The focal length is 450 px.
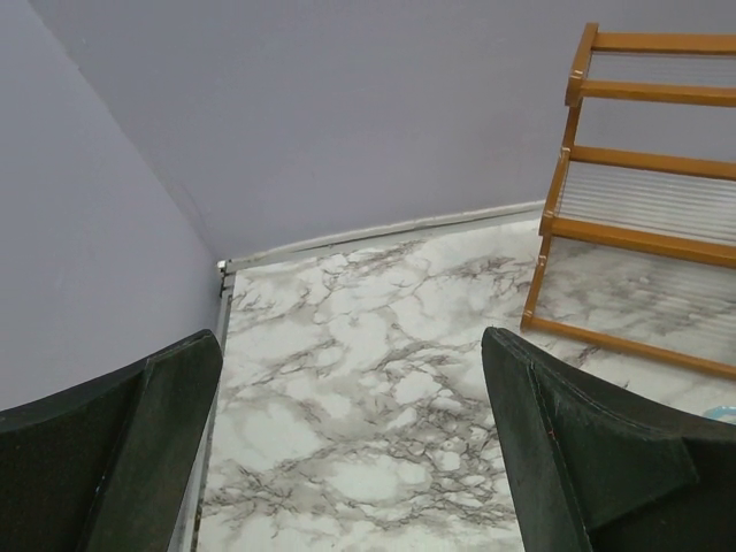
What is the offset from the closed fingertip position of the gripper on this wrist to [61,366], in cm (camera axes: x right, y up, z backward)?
(-28.4, -6.0, -26.9)

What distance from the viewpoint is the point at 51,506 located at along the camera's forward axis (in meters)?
0.070

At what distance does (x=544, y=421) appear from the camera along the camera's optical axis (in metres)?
0.099

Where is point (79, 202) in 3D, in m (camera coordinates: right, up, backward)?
(-0.314, 0.085, -0.480)

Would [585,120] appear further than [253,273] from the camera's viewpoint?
No

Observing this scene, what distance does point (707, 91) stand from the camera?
366mm

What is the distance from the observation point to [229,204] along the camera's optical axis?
0.696m

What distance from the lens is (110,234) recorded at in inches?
20.47

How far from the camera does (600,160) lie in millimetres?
530

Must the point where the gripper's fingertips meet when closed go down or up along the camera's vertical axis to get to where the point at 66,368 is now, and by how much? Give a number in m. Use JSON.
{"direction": "down", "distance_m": 0.063}

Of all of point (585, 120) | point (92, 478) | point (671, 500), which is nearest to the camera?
point (671, 500)

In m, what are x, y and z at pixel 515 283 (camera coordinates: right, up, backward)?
(0.202, -0.002, -0.634)

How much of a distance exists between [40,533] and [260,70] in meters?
0.565

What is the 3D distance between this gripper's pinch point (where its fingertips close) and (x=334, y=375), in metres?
0.460

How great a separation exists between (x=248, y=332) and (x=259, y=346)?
0.033 meters

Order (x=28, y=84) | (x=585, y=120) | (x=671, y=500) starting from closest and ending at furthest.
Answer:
(x=671, y=500) → (x=28, y=84) → (x=585, y=120)

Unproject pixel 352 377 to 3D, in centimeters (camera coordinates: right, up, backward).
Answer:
(-2.6, -12.4, -58.7)

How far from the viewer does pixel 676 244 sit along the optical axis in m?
0.442

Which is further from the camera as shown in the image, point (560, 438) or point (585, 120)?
point (585, 120)

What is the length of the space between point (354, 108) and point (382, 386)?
1.191ft

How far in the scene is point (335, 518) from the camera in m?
0.488

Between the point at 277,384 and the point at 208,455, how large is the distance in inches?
4.69

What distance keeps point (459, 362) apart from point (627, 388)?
194 millimetres

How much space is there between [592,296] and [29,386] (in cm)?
63.1

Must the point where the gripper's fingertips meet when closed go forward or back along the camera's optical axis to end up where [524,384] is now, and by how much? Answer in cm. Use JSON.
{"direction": "back", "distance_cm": 4.0}

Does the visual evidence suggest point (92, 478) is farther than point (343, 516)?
No

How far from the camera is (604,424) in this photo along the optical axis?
73 millimetres
